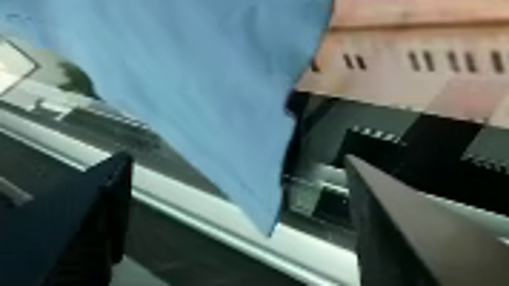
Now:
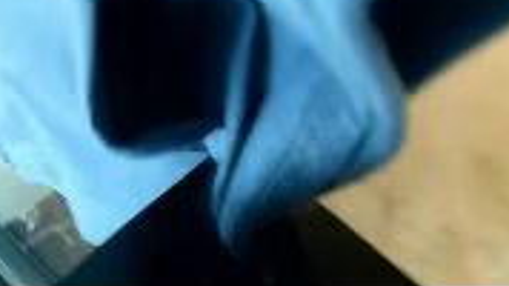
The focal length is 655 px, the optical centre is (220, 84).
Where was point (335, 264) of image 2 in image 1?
on the gripper
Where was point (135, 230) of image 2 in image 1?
on the gripper
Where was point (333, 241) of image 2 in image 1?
on the gripper
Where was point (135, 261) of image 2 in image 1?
on the gripper
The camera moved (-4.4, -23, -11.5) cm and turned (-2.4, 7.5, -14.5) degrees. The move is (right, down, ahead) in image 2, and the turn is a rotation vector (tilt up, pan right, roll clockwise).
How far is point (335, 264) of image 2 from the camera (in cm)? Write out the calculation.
Same point in image 1: it moves with the camera, so can't triangulate
Estimated depth ≈ 10.6 cm
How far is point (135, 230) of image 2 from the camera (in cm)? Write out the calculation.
Same point in image 1: it moves with the camera, so can't triangulate
Estimated depth ≈ 11.7 cm
